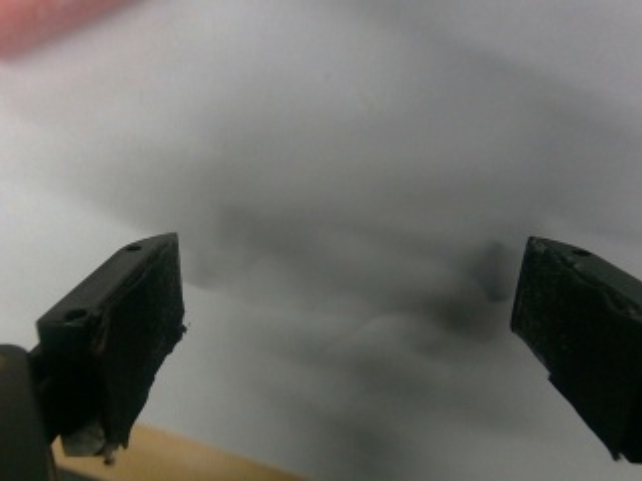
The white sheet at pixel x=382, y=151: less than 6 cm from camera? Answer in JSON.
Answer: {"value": false}
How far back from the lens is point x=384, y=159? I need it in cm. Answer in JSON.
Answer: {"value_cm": 11.0}
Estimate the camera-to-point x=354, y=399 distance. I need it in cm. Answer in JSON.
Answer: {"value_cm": 12.7}
